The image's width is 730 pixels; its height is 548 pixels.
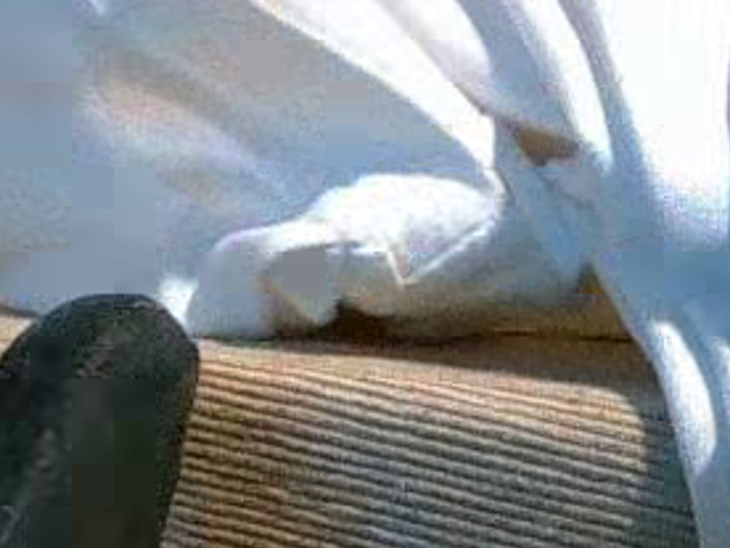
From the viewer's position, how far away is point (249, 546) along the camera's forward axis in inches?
4.37

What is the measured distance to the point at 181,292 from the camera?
0.135m

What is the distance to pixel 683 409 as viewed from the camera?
98 millimetres

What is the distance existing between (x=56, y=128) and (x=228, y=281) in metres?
0.043

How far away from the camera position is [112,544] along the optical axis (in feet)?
0.265

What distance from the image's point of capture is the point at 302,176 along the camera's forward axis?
5.24 inches

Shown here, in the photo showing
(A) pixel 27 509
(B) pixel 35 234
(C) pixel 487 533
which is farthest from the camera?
(B) pixel 35 234

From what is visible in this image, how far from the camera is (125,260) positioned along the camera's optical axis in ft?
0.477

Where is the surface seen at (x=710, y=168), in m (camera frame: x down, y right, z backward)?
(-0.011, 0.035, -0.109)

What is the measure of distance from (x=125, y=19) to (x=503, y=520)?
0.274ft

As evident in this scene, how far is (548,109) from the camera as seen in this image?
4.74 inches

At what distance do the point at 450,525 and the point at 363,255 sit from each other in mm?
32

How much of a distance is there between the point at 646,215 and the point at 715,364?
0.055 feet

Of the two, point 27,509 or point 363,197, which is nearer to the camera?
point 27,509

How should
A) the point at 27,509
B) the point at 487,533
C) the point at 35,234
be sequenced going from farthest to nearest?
the point at 35,234, the point at 487,533, the point at 27,509

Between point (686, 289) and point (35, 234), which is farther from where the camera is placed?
point (35, 234)

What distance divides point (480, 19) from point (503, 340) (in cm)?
4.2

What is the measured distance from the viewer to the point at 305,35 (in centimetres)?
13.2

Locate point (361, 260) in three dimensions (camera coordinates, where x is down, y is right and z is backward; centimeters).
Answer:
(-0.1, 0.0, -11.9)

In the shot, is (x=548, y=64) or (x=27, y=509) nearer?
(x=27, y=509)

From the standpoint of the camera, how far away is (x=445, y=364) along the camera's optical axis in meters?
0.116

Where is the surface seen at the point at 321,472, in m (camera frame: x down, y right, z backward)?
(0.020, -0.004, -0.109)
